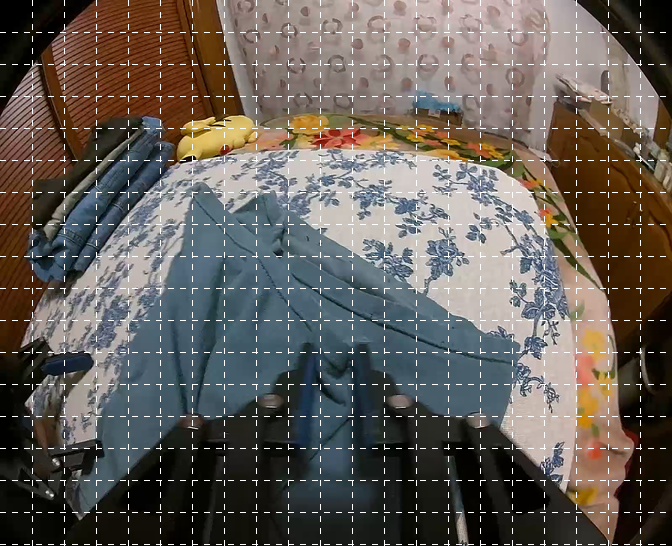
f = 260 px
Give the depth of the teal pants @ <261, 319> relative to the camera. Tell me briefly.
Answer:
About 15.4 cm from the camera.
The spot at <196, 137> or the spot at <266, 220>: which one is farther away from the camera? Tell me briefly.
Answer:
The spot at <196, 137>.
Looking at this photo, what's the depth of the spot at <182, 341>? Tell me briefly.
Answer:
That's 15.2 cm.
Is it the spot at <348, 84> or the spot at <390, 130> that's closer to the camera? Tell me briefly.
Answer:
The spot at <390, 130> is nearer.
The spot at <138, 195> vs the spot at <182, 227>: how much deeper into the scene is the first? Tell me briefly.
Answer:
Close to 6.5 cm.
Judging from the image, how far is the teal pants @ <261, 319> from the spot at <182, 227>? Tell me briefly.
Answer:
Roughly 16.3 cm.
